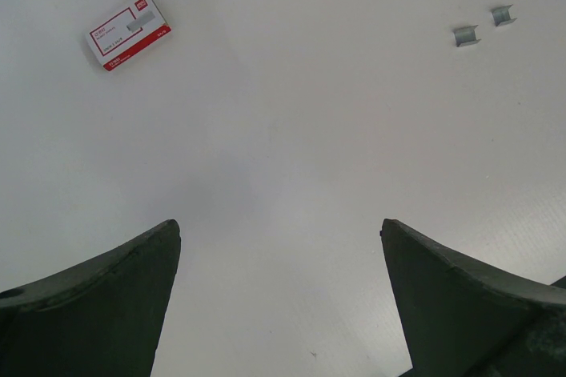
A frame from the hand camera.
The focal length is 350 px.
How far to the left or right of where the gripper is pointing is the small cardboard box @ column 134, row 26 in cm?

Around 12.9 centimetres to the left.

How far in the gripper's pointing direction does the small cardboard box lie beyond the fingertips in cm?

21.9 centimetres ahead.

